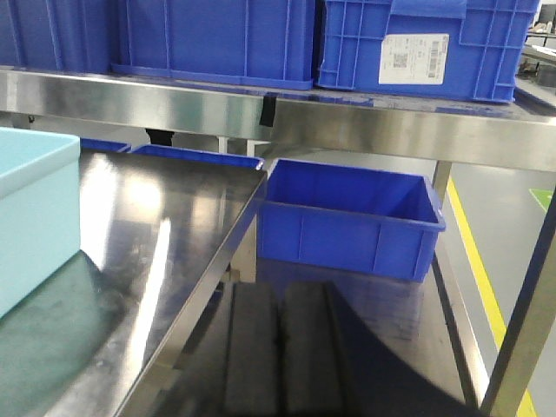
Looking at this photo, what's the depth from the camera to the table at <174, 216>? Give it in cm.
I'd say 45.8 cm.
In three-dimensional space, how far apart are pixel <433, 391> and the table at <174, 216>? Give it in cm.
40.8 cm
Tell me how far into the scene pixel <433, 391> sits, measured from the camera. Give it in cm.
About 7.4 cm.
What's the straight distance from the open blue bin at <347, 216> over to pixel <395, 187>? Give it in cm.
Somewhere around 30.3 cm.
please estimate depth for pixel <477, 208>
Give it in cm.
About 223.5 cm from the camera.
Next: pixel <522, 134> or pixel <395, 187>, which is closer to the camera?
Pixel <522, 134> is nearer the lens.
